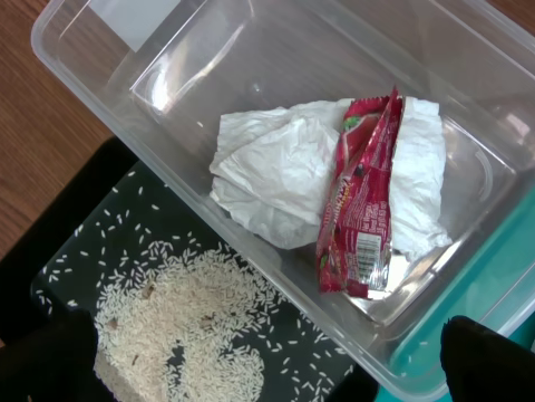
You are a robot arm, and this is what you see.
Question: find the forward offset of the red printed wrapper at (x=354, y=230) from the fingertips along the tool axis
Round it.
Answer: 0.14 m

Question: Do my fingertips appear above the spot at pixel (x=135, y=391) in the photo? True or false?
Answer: true

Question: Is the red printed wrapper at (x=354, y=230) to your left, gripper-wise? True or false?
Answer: false

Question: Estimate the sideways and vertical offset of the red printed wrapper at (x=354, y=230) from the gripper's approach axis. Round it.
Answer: right: 0.06 m, then down: 0.05 m

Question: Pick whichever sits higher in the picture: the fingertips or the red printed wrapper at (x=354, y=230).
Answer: the red printed wrapper at (x=354, y=230)

